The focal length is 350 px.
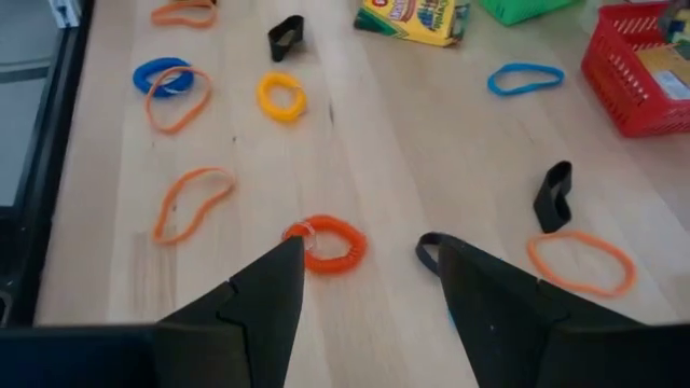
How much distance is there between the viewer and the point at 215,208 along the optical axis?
272mm

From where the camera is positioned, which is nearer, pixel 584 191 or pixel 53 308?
pixel 53 308

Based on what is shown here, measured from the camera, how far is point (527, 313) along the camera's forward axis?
6.6 centimetres

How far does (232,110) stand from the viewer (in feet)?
1.047

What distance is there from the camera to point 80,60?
1.171 feet

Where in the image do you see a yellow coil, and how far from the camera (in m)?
(281, 96), 0.327 m

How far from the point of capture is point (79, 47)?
36.3 centimetres

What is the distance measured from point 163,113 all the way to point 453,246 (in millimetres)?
307

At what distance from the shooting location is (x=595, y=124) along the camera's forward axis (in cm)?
31.1

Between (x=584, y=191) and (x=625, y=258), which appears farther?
(x=584, y=191)

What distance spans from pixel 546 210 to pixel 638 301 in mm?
82

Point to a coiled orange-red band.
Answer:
[327, 241]

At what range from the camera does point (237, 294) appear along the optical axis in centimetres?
6.6

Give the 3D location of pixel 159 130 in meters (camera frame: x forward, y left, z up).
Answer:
(0.309, 0.164, 0.055)

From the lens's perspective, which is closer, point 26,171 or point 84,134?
point 26,171

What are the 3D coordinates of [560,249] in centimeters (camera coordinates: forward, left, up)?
(25.5, -15.9, -4.2)

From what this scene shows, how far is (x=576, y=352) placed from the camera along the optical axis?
55 mm

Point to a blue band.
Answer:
(162,75)

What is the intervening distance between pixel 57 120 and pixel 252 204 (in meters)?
0.204

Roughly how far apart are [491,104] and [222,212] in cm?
25.5
